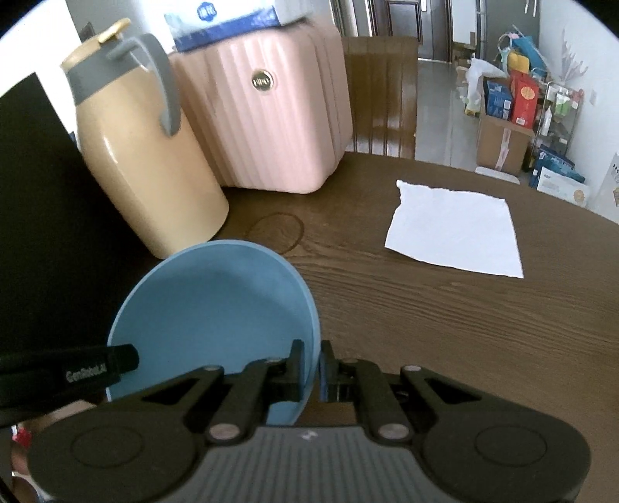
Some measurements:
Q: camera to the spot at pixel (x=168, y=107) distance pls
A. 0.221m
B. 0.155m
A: A
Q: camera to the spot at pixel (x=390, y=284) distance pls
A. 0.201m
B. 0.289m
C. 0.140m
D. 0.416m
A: B
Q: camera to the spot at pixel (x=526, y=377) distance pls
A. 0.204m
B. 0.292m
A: A
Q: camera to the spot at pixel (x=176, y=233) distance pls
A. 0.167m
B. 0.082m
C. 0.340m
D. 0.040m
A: C
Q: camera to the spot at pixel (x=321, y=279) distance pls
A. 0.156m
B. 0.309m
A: B
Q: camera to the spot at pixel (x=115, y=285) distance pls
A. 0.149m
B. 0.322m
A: B
